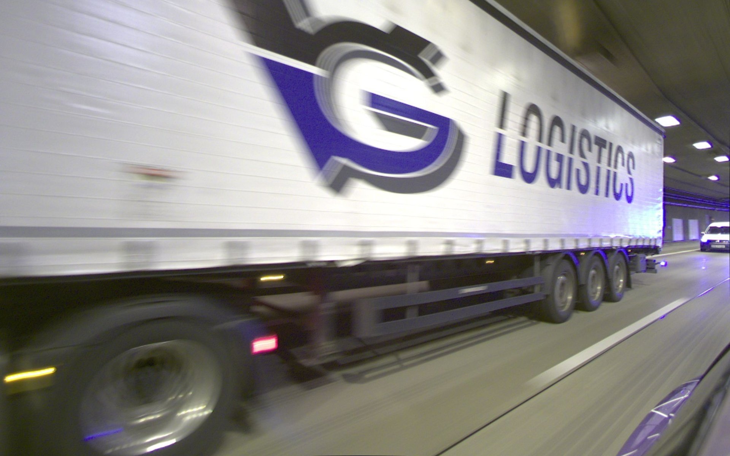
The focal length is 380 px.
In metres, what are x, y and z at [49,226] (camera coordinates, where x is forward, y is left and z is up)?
(1.73, 1.43, -0.01)

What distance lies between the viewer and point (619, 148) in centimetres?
716

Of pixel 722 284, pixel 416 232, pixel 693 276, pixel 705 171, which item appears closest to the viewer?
pixel 416 232

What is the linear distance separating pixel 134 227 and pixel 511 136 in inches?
163

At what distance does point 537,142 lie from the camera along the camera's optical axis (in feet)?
16.6

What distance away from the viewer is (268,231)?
7.94 ft

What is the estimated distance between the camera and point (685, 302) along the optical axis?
24.0 feet

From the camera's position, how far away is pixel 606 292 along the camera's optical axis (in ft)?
22.6

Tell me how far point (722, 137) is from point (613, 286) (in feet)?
46.6

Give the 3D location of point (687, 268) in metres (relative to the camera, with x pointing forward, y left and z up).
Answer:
(13.09, -11.35, -1.48)

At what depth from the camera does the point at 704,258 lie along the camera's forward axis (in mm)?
16739

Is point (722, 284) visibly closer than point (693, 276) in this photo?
Yes

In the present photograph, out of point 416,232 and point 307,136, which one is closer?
point 307,136

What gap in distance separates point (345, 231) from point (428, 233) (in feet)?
3.16

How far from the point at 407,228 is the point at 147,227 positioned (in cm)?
201

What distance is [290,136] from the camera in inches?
106

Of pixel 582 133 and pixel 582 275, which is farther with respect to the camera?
pixel 582 275

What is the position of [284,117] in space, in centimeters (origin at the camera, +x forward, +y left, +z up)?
(264, 53, 71)

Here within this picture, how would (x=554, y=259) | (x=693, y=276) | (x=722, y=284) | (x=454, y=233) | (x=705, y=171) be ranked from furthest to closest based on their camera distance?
(x=705, y=171) > (x=693, y=276) > (x=722, y=284) > (x=554, y=259) > (x=454, y=233)

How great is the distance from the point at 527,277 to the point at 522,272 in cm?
10

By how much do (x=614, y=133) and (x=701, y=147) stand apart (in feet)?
51.0

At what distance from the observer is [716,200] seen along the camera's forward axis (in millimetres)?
42555

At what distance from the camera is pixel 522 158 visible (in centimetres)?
481
